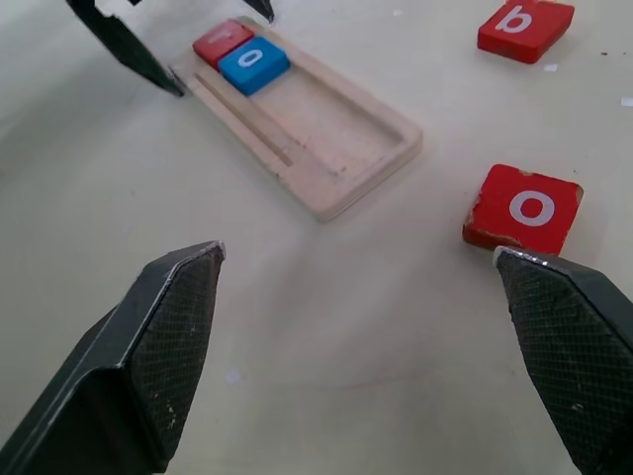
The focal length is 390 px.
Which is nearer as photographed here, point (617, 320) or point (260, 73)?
point (617, 320)

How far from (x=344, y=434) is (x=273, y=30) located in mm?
224

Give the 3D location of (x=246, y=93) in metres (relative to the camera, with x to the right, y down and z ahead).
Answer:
(-0.035, -0.077, 0.210)

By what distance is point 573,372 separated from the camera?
7.0cm

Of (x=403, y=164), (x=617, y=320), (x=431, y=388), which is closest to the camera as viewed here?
(x=617, y=320)

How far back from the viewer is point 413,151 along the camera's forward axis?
0.519 ft

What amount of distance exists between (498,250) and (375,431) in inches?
2.45

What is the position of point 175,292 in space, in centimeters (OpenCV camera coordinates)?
(-2.5, 1.0, 7.2)

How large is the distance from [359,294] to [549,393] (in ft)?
0.22

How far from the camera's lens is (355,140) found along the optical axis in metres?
0.17

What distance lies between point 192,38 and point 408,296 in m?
0.23

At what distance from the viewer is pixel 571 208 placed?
4.80 inches

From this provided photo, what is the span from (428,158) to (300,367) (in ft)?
0.31

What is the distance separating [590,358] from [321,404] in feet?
0.26

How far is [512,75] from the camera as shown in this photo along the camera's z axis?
0.17 metres

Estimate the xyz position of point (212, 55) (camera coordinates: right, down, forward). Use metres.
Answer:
(-0.058, -0.106, 0.226)

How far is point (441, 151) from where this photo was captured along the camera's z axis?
15.5cm

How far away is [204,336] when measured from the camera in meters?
0.09

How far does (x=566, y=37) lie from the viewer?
0.17 meters

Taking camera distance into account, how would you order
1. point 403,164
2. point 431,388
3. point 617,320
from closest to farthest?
1. point 617,320
2. point 431,388
3. point 403,164

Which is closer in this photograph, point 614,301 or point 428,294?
point 614,301

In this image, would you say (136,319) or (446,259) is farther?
(446,259)

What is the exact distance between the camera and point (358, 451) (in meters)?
0.11
